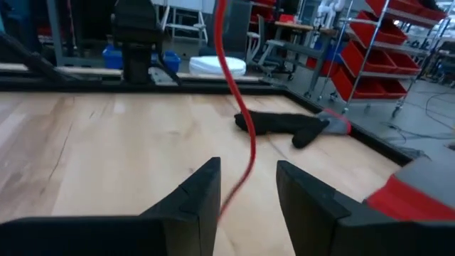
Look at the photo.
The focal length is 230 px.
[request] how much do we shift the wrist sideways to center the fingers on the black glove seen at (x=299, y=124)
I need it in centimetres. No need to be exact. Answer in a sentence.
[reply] Taken left-right from the claw, the black glove seen at (x=299, y=124) is located 12 centimeters right.
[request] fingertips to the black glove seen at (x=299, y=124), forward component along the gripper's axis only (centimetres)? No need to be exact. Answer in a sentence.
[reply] In the pointing direction, the distance still to close between the jaws and the black glove seen at (x=299, y=124) is 29 centimeters.
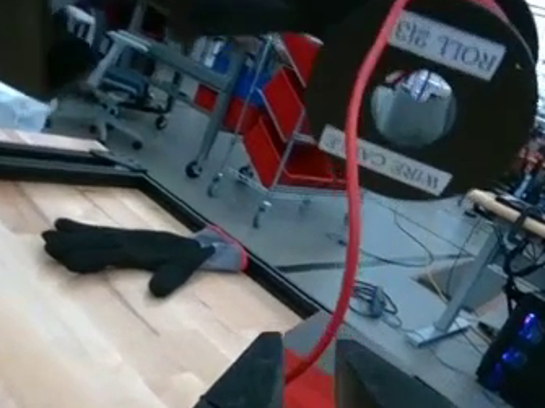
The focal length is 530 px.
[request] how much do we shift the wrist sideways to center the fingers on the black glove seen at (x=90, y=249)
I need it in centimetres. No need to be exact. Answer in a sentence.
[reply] Taken left-right from the claw, the black glove seen at (x=90, y=249) is located 17 centimeters left.
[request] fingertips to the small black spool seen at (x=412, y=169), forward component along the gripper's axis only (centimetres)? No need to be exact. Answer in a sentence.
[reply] In the pointing direction, the distance still to close between the jaws and the small black spool seen at (x=412, y=169) is 8 centimeters.
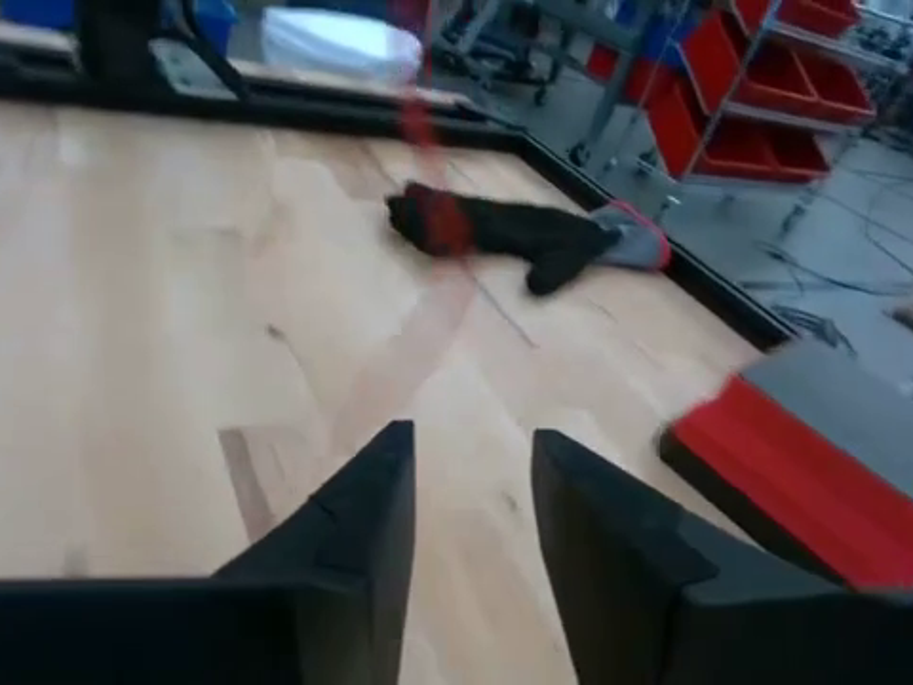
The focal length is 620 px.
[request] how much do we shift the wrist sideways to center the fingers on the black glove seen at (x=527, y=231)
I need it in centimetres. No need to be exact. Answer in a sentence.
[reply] Taken left-right from the claw, the black glove seen at (x=527, y=231) is located 6 centimeters right.
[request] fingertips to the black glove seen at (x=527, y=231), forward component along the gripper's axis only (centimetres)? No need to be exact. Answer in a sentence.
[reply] In the pointing direction, the distance still to close between the jaws and the black glove seen at (x=527, y=231) is 34 centimeters.
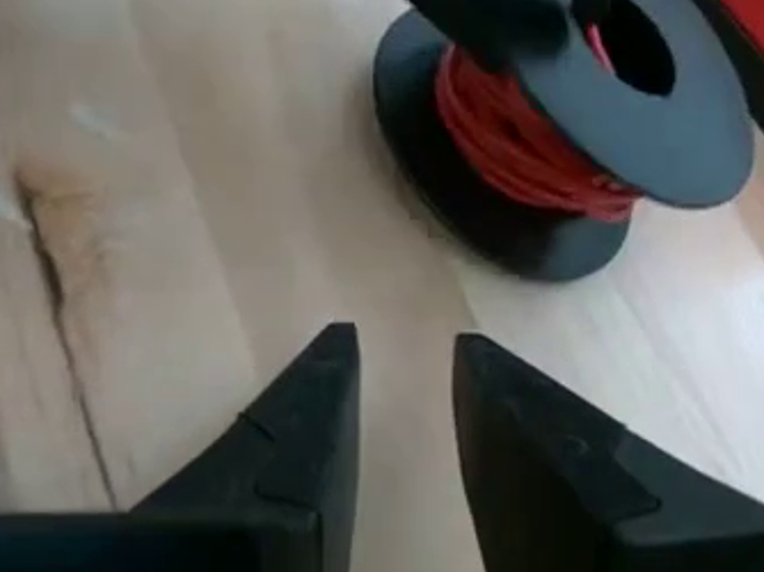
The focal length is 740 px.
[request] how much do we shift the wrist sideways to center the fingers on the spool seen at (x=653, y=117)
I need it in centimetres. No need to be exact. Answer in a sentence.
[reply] Taken left-right from the claw, the spool seen at (x=653, y=117) is located 4 centimeters right.
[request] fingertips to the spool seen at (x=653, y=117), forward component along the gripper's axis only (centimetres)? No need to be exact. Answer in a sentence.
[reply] In the pointing direction, the distance still to close between the jaws and the spool seen at (x=653, y=117) is 3 centimeters.
